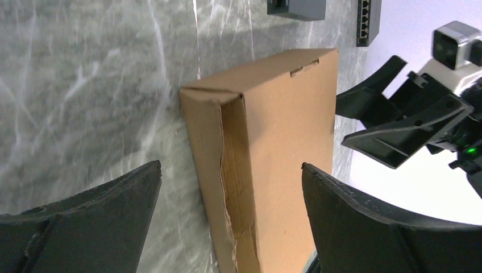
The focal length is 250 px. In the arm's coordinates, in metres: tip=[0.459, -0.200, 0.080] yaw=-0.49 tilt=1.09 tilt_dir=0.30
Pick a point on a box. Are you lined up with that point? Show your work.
Box: at (258, 108)
Going straight down, the gripper lands at: (166, 150)
Error right in the image ≈ 0.033 m
Error up in the image ≈ 0.034 m
Image right, in the arm's axes = (cos(yaw), sin(yaw)) = (cos(-0.49), sin(-0.49)) = (0.882, -0.471)
Image up, in the arm's axes = (-sin(yaw), cos(yaw)) = (0.471, 0.882)
Move = error right × image right + error up × image up = 0.033 × (0.882, -0.471) + 0.034 × (0.471, 0.882) = (0.045, 0.014) m
Target = tip + move = (0.459, -0.200) + (0.045, 0.014) = (0.504, -0.186) m
Distance to move = √(0.045² + 0.014²) = 0.047 m
Lined up (within 0.02 m)? 0.047 ≥ 0.02, so no
